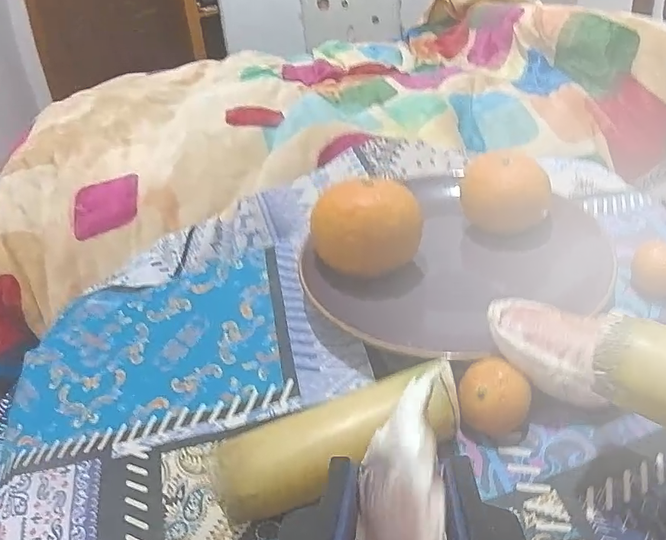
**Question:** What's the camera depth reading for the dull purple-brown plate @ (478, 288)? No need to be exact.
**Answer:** It's about 268 millimeters away.

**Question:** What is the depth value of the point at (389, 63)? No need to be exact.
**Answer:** I'd estimate 971 millimeters.

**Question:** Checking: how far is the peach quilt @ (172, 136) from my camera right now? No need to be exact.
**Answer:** 603 millimeters.

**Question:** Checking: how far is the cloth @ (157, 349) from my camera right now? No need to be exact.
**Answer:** Around 278 millimeters.

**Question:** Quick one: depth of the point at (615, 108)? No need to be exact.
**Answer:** 580 millimeters.

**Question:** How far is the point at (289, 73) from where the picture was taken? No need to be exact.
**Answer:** Maybe 894 millimeters.

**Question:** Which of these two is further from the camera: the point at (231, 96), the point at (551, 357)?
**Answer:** The point at (231, 96), by depth.

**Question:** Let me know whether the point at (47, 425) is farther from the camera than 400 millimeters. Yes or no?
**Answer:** no

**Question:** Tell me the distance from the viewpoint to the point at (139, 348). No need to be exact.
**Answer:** Maybe 281 millimeters.

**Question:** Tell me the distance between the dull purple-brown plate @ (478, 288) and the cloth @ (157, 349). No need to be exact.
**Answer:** 200 millimeters or so.

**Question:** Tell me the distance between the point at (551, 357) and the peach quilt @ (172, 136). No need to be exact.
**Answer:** Somewhere around 570 millimeters.

